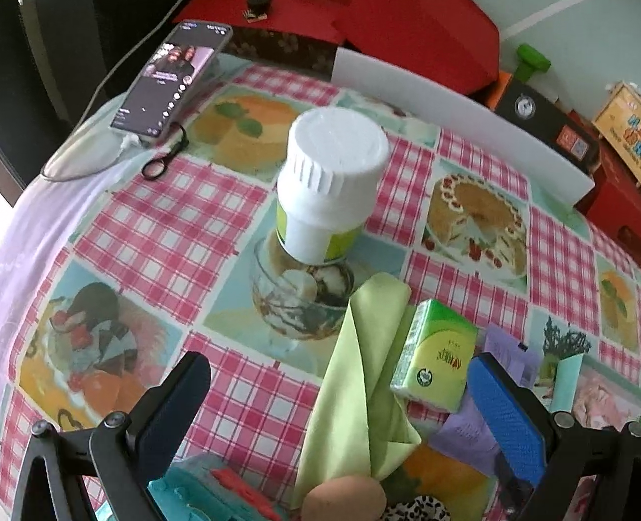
Q1. depth of the surface at (x=478, y=287)
Report lengths in centimeters. Leave out the unit.
A1. 22.6

Q2. depth check: the surface at (x=537, y=186) vs the surface at (x=290, y=283), which is farther
A2. surface at (x=537, y=186)

Q3. Taking 10 centimeters as the threshold, is the surface at (x=268, y=440) beyond it from the camera?
A3. yes

Q4. Which is nearest the camera out of the surface at (x=138, y=50) and the surface at (x=268, y=390)?
A4. surface at (x=268, y=390)

Q5. What's the range from the camera to the surface at (x=254, y=462) (centimeters)? Leave out the unit.
A5. 15.2

Q6. Taking depth into account, what's the distance between the surface at (x=138, y=50) and the surface at (x=254, y=462) (centimeters)? Leave out the unit.
A6. 53.6

Q7. Between the surface at (x=290, y=283) and the surface at (x=268, y=440), what's the distance (centimeters)? Leave out the unit.
A7. 10.6

